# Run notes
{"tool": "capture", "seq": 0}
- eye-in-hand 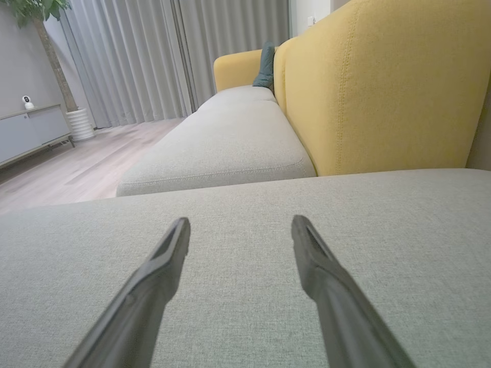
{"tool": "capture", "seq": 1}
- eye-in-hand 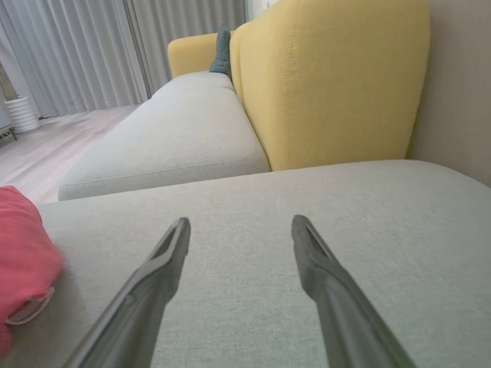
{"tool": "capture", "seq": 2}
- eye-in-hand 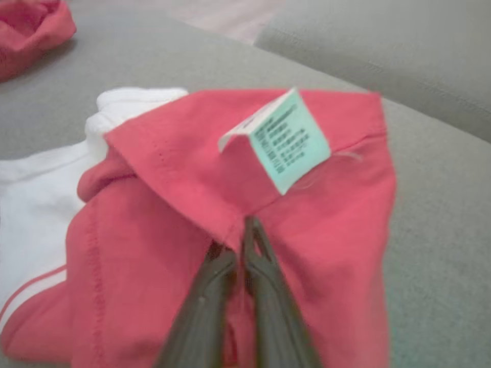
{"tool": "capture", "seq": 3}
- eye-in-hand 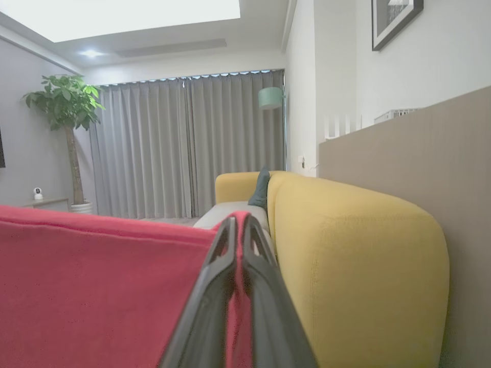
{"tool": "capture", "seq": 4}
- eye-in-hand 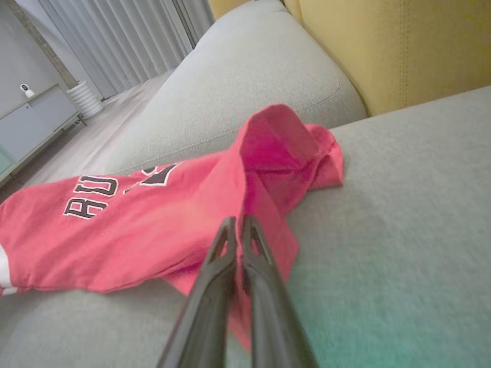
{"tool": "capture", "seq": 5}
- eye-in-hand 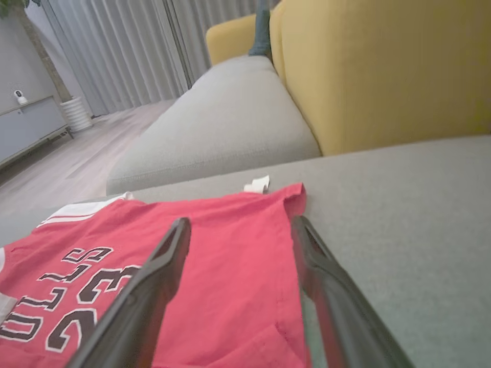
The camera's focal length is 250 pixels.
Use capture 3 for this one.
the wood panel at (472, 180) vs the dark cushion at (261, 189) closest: wood panel
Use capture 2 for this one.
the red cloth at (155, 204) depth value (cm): 10.3
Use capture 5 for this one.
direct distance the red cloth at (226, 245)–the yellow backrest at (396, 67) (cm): 41.0
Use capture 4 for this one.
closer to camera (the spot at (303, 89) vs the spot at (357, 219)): spot at (357, 219)
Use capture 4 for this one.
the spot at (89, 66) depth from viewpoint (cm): 351.3
